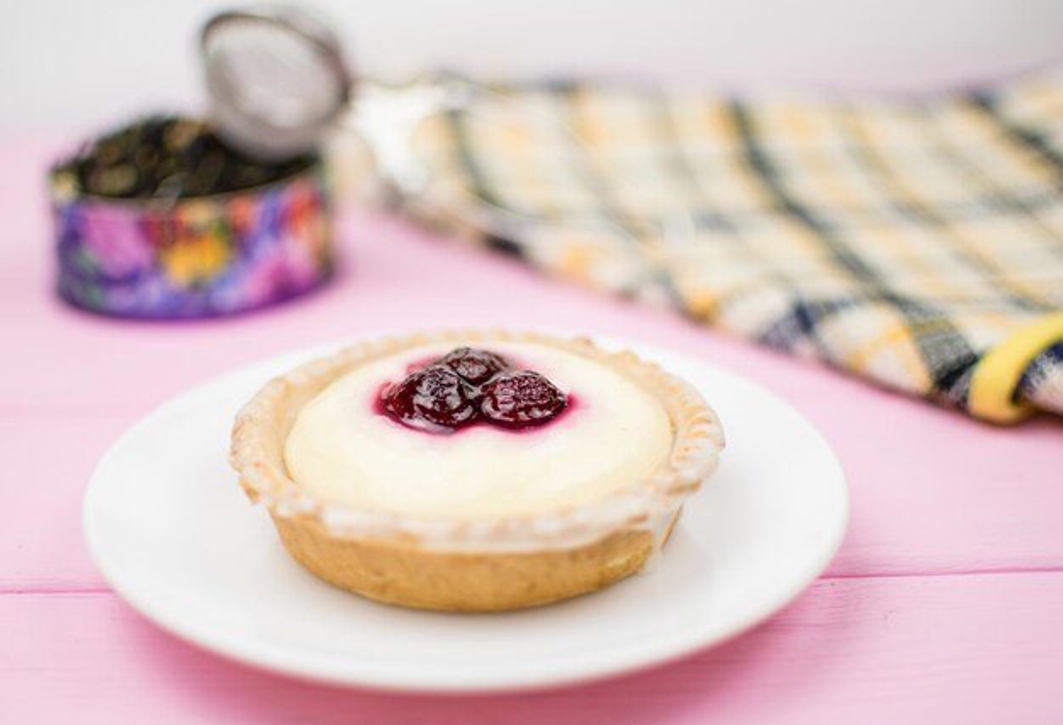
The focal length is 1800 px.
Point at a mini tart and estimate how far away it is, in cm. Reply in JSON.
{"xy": [479, 535], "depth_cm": 36.8}
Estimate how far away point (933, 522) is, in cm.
44.0
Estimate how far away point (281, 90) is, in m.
0.612
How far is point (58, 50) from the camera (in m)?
0.805
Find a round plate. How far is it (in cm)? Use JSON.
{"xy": [362, 640], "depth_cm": 36.7}
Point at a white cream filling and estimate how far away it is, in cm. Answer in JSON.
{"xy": [479, 452], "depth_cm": 39.6}
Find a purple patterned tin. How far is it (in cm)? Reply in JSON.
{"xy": [191, 248], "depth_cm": 55.5}
